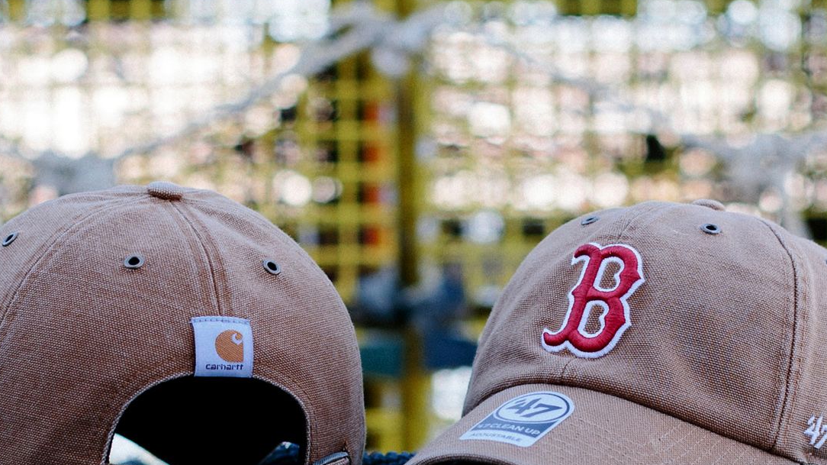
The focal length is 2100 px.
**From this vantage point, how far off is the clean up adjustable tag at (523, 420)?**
78.2 cm or so.

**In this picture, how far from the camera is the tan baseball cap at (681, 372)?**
Looks like 79.9 cm.

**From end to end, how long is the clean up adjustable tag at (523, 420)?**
It's about 4.3 cm long.

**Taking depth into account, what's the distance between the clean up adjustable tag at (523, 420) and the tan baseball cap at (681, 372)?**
6.5 cm

